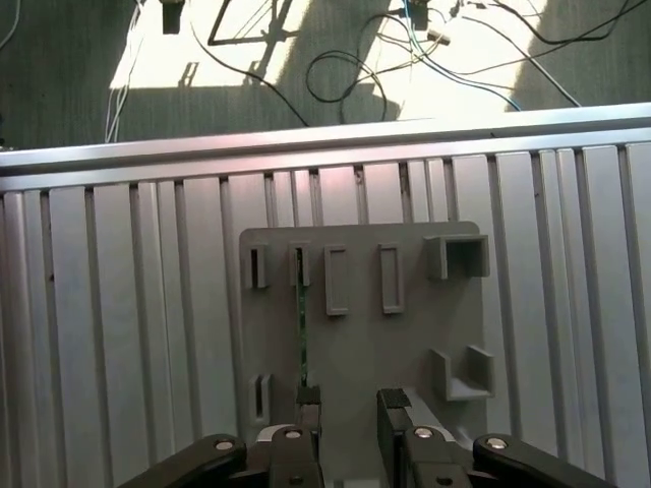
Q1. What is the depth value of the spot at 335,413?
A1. ~34.2 cm

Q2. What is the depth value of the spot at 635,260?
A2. ~35.7 cm

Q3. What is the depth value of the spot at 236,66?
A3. ~120.9 cm

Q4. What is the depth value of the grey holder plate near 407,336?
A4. ~34.4 cm

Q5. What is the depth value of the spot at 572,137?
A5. ~35.8 cm

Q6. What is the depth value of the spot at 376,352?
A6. ~34.4 cm

